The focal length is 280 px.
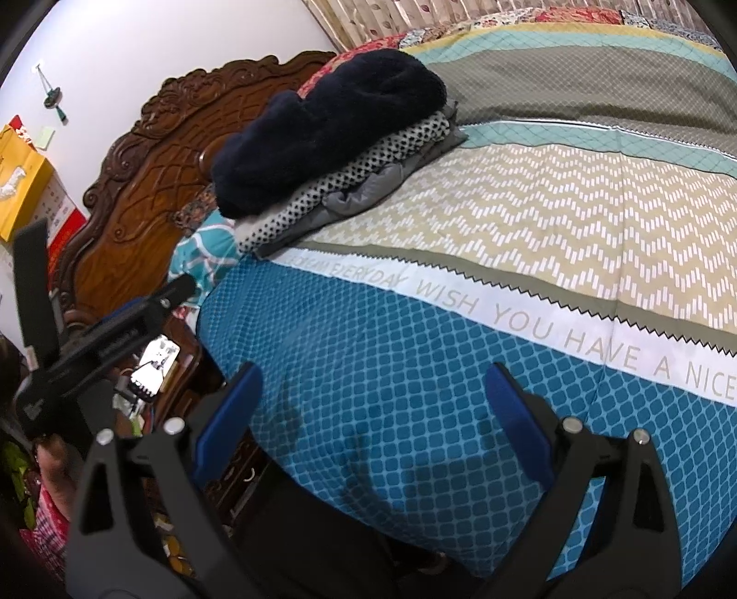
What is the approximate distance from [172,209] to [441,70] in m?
0.905

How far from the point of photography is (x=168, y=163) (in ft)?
2.310

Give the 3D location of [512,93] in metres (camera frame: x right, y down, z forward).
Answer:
(0.287, -0.410, 0.419)

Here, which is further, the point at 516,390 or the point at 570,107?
the point at 570,107

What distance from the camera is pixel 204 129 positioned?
76.9cm

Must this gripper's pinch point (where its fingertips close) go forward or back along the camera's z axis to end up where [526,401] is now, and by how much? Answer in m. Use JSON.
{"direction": "back", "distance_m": 0.045}

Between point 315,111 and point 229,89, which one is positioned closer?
point 315,111

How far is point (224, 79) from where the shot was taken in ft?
2.507

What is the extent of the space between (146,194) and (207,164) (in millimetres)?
248

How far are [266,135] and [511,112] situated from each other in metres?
0.466

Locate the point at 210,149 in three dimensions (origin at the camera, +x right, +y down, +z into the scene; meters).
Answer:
(-0.579, -0.525, 0.807)

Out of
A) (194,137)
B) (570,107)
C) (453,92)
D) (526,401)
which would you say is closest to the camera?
(526,401)

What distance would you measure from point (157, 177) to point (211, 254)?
48.3cm

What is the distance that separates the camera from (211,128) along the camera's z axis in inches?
31.04

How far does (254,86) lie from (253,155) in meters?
0.839

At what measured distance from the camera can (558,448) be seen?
62 mm

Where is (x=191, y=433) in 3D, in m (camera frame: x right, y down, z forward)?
(-0.055, 0.042, 0.067)

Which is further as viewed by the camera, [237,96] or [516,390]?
[237,96]

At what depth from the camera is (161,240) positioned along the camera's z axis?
0.735 metres

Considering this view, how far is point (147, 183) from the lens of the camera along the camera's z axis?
664mm

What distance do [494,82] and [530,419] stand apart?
651 mm

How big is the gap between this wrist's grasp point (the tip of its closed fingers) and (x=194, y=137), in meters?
1.064

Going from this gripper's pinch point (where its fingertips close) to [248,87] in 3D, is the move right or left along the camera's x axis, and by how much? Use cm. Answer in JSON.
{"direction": "left", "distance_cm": 49.9}

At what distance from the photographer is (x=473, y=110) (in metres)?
0.489

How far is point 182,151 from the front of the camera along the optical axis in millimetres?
730

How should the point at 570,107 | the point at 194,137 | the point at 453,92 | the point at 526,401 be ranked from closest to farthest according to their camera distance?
the point at 526,401, the point at 570,107, the point at 453,92, the point at 194,137

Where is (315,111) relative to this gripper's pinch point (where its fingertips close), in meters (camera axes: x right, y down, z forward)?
(-0.091, -0.329, 0.252)
